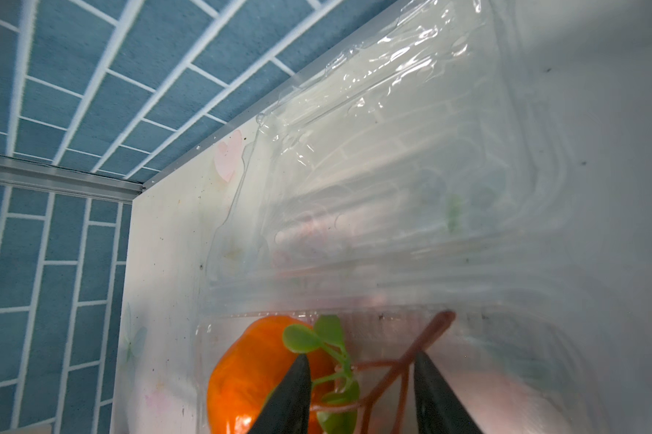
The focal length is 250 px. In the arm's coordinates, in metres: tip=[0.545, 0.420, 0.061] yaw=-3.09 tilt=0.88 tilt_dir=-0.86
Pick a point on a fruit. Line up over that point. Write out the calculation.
Fruit: at (252, 367)
Spot straight below the gripper: (402, 340)
Error right in the picture ≈ -0.053 m
Error up in the picture ≈ -0.010 m
Picture right, in the arm's axes = (cos(yaw), sin(yaw)) = (cos(-3.09), sin(-3.09)) = (-0.999, -0.052)
Picture up, in the arm's axes = (-sin(yaw), cos(yaw)) = (0.052, -0.999)
Move = error right × picture right + error up × picture up = -0.053 × (-0.999, -0.052) + (-0.010) × (0.052, -0.999) = (0.052, 0.013) m
Goal = tip + move = (0.545, 0.420) + (0.052, 0.013) = (0.597, 0.433) m
Distance to move = √(0.052² + 0.013²) = 0.054 m
Lined up before moving (within 0.02 m)? 0.054 ≥ 0.02, so no
